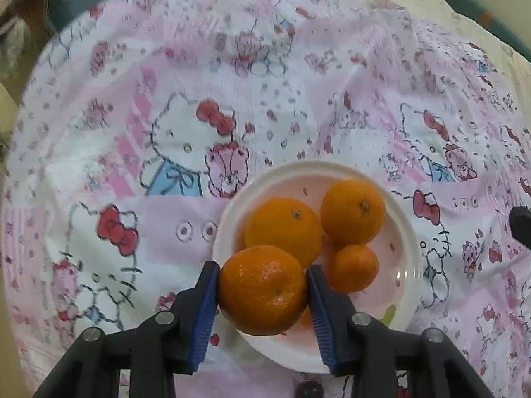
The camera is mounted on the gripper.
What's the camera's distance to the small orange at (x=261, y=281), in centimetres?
9.9 centimetres.
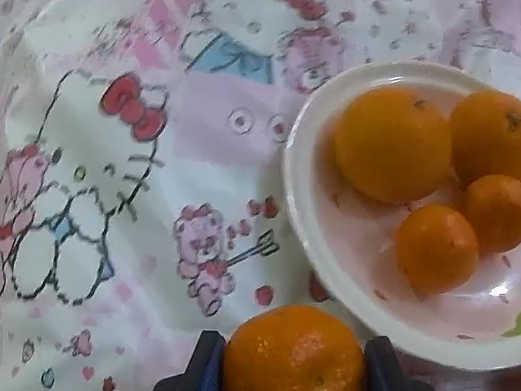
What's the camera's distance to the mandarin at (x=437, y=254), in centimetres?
18.5 centimetres.
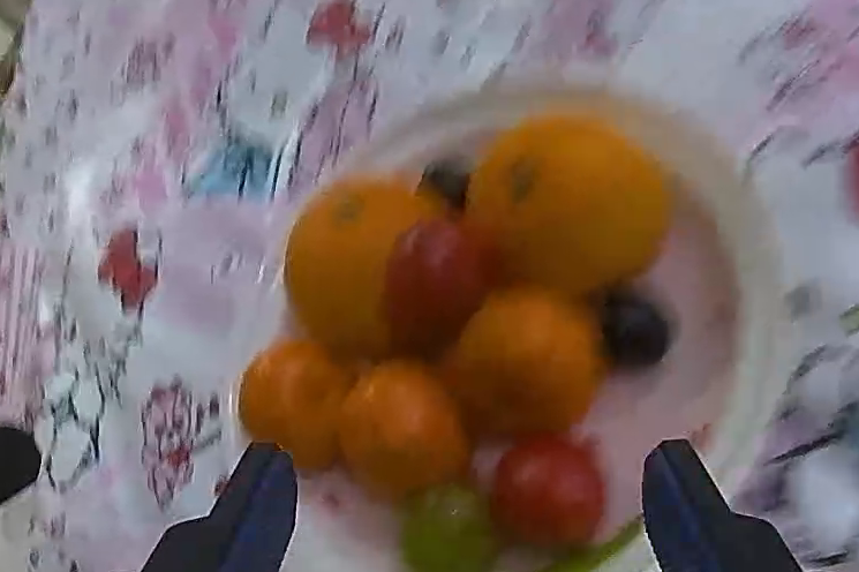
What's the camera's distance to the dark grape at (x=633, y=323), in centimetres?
20.7 centimetres.
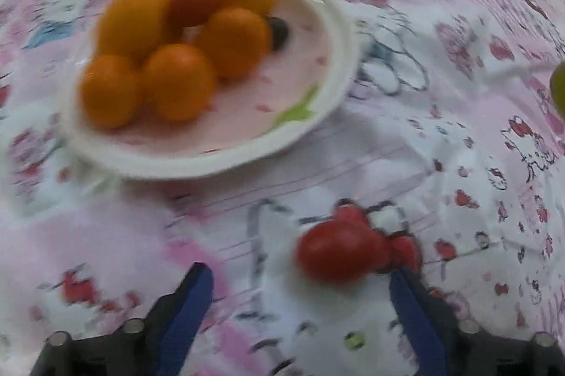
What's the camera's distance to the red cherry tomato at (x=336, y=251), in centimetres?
12.6 centimetres.
